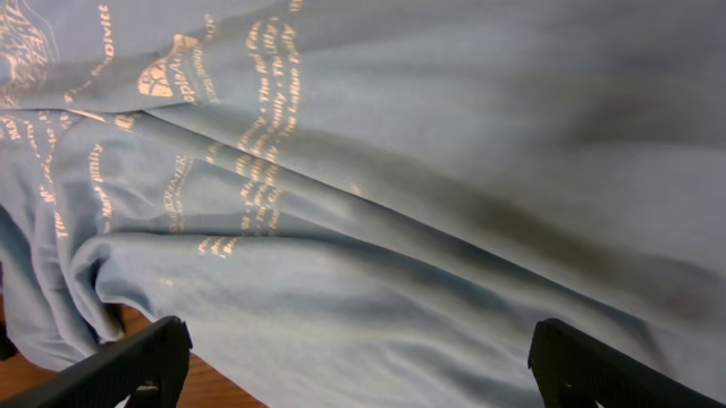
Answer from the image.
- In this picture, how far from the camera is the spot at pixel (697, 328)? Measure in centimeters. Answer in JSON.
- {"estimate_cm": 14.0}
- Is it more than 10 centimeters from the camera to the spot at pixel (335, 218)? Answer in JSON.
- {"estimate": true}
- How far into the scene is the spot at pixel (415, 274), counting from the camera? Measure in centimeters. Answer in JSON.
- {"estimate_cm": 18.0}
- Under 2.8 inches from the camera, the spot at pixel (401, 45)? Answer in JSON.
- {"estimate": false}
